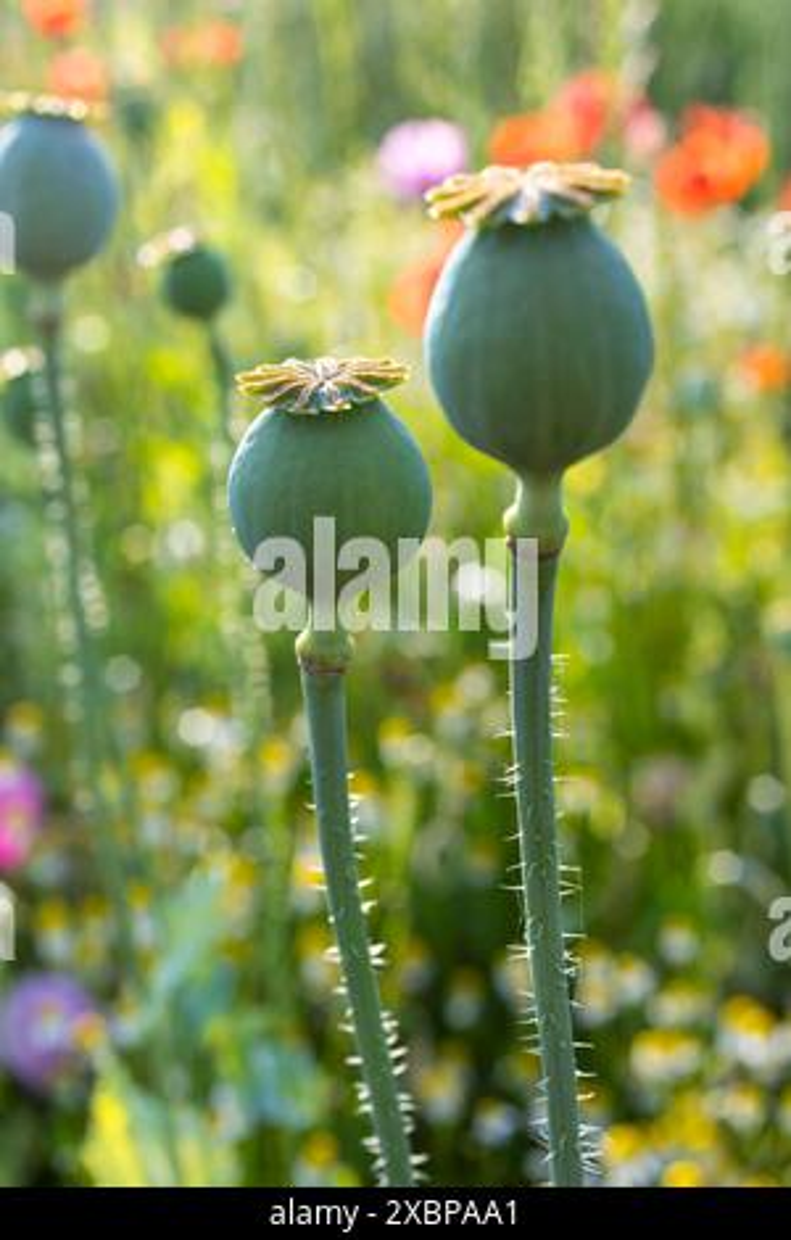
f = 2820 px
How far is the bristly stem @ (x=547, y=864) to the magenta flower @ (x=420, y=156) (cm)? Number only.
=> 80.6
How far is the hairy green stem @ (x=83, y=626) to the blurred poppy pod in background @ (x=188, y=273) (cm)? Number only.
=> 11.8
How far is the spot at (x=605, y=988) to the red poppy flower @ (x=560, y=122) (cm)? Number only.
=> 39.4
How far is the spot at (x=69, y=937) to the spot at (x=686, y=193) (cm)? Number only.
=> 38.5
